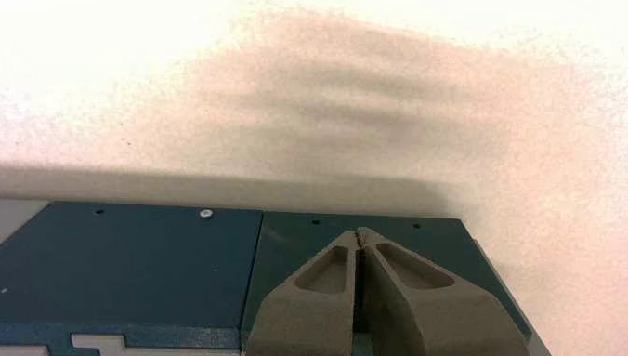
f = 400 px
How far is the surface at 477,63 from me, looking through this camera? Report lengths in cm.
~15.7 cm
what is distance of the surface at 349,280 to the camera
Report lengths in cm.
~9.5 cm
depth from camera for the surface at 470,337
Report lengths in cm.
~7.0 cm
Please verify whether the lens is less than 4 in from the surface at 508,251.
no
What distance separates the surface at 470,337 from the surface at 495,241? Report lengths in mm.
~138 mm
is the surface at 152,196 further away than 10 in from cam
no
